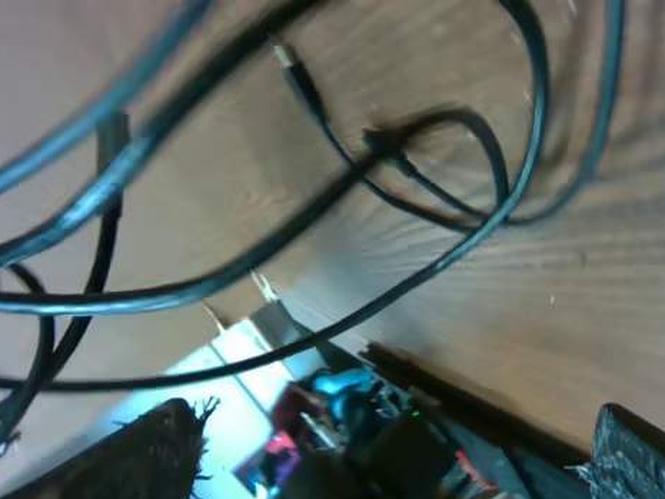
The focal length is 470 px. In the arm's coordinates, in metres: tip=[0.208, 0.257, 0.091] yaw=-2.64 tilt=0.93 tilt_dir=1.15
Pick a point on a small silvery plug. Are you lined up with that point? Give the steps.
Small silvery plug: at (289, 60)
Going straight down, the gripper lands at: (659, 182)
Offset right in the picture: about -0.202 m
Offset up in the picture: about -0.046 m, ignoring height (the point only appears above the landing spot because of the viewpoint)
Picture right, in the arm's axes = (cos(yaw), sin(yaw)) = (cos(-2.64), sin(-2.64)) = (-0.877, -0.481)
Picture up, in the arm's axes = (-sin(yaw), cos(yaw)) = (0.481, -0.877)
Move = offset right * picture right + offset up * picture up = -0.202 * (-0.877, -0.481) + (-0.046) * (0.481, -0.877) = (0.155, 0.138) m
Target = tip + move = (0.208, 0.257) + (0.155, 0.138) = (0.363, 0.395) m
Length of the move = sqrt(0.155^2 + 0.138^2) = 0.208 m
Lined up (within 0.02 m)? 0.208 >= 0.02, so no
